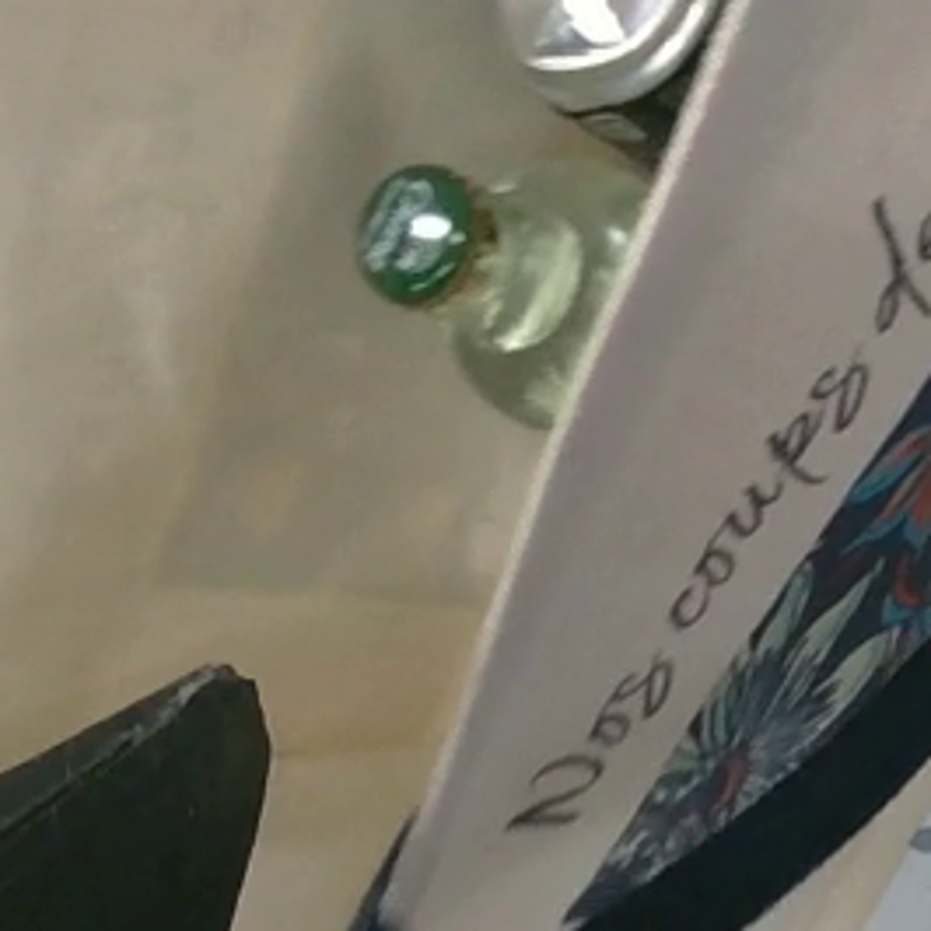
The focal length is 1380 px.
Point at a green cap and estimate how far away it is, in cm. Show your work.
Pixel: (425, 222)
Endpoints: (386, 299), (450, 170)
Apparent size = sqrt((450 - 386)^2 + (299 - 170)^2) = 144 px
Physical size ≈ 2.7 cm
Depth = focal length * physical size / apparent size = 1380 * 2.7 / 144 = 25.9 cm
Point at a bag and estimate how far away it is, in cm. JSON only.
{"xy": [29, 404], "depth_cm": 26.3}
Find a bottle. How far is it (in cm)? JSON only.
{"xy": [509, 264], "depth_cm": 26.8}
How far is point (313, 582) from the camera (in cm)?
34.8
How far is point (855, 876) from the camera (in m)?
0.384
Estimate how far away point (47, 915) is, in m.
0.096
